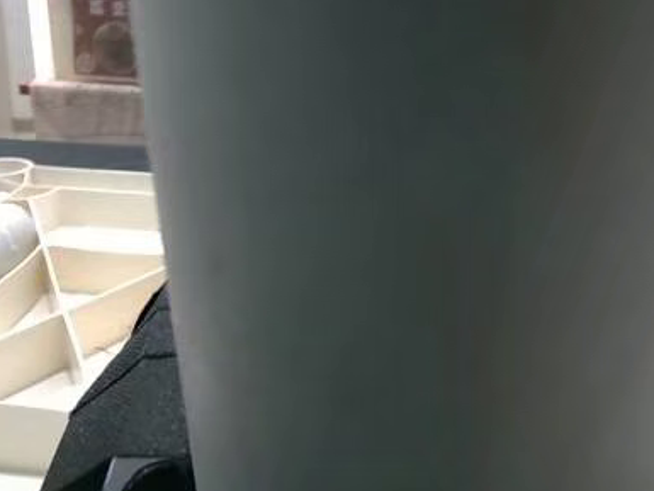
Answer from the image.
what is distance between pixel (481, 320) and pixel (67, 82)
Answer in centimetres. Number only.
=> 113.4
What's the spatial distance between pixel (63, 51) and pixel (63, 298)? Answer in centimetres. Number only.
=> 77.4
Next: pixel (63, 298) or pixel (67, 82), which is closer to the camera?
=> pixel (63, 298)
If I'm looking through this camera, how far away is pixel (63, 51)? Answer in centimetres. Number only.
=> 106.3
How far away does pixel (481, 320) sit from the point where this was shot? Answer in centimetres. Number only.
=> 5.0
